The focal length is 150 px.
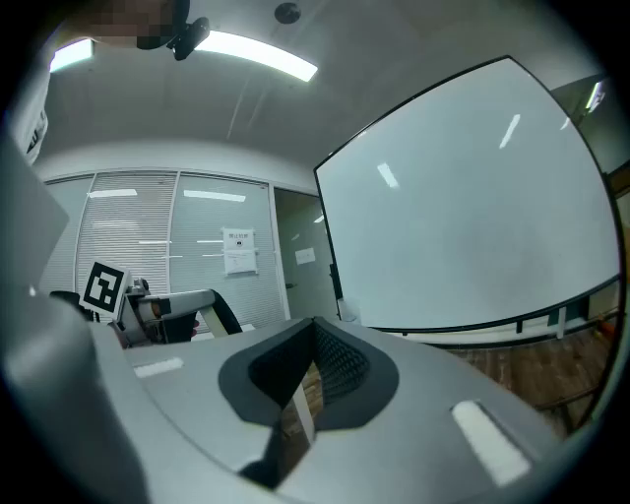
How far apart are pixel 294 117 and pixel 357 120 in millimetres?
1011

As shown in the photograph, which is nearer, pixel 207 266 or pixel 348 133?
pixel 207 266

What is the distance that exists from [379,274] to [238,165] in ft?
6.583

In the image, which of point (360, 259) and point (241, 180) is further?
point (241, 180)

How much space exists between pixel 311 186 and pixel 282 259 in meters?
1.290

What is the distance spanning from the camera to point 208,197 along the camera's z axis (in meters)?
1.341

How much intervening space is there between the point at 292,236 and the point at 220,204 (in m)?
0.940

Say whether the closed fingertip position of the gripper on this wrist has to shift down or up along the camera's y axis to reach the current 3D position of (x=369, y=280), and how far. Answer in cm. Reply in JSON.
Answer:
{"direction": "down", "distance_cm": 7.9}

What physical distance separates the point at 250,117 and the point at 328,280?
2633mm

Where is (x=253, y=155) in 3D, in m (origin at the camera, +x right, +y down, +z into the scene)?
(-0.878, -1.321, 1.801)

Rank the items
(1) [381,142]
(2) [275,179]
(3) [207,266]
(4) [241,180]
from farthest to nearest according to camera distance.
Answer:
(2) [275,179], (4) [241,180], (3) [207,266], (1) [381,142]

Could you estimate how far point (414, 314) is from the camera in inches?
18.25

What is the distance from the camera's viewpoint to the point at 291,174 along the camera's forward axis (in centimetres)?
212.0

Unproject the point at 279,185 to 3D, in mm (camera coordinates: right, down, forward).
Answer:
(-503, -865, 1908)

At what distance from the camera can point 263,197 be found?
5.721 ft

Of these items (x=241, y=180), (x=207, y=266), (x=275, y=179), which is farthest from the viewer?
(x=275, y=179)

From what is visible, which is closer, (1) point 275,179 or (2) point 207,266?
(2) point 207,266

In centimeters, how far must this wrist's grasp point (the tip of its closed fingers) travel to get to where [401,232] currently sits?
52.3

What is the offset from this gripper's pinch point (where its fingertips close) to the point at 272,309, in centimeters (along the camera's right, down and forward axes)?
(-45.8, 59.0, 137.4)

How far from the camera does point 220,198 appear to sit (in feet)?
4.676

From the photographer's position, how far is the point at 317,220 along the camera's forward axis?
2.241m

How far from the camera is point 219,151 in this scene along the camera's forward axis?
4.969 feet

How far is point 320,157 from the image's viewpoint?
8.288 ft

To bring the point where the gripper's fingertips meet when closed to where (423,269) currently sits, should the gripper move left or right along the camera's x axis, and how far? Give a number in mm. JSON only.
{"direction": "right", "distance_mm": 380}

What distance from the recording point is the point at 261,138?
1944mm

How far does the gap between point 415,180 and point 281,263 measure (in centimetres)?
149.0

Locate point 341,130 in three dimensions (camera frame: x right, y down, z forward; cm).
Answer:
(42.4, -200.8, 211.5)
